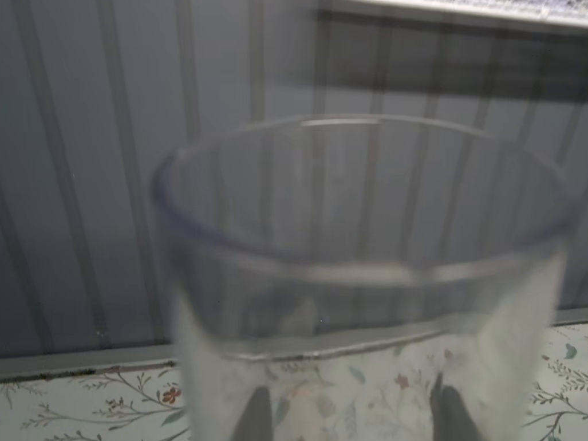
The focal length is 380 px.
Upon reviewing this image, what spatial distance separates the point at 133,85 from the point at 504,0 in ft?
0.956

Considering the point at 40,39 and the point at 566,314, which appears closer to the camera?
the point at 40,39

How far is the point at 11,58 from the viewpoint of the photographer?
12.82 inches

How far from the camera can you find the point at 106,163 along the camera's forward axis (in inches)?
14.74

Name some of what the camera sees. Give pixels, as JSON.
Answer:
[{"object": "clear wine glass", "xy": [358, 255]}]

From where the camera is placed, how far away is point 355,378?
0.127 m

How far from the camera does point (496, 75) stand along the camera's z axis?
1.137 feet

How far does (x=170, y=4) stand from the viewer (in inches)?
12.10

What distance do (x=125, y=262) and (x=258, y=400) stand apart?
0.402 meters

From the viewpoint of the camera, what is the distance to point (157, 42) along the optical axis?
0.322m

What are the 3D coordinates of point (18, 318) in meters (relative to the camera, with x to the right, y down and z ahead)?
(-0.281, 0.092, 0.460)

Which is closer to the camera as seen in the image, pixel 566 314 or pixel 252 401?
pixel 252 401

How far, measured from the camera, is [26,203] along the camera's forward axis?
39.1 cm

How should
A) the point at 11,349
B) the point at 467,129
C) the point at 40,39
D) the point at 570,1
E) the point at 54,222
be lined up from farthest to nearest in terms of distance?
the point at 11,349 > the point at 54,222 > the point at 467,129 > the point at 40,39 > the point at 570,1

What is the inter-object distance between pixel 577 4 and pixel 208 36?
269 millimetres

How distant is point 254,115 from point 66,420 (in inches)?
12.25

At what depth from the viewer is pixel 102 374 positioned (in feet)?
1.438

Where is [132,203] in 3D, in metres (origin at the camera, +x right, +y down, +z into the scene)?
(-0.151, -0.018, 0.397)
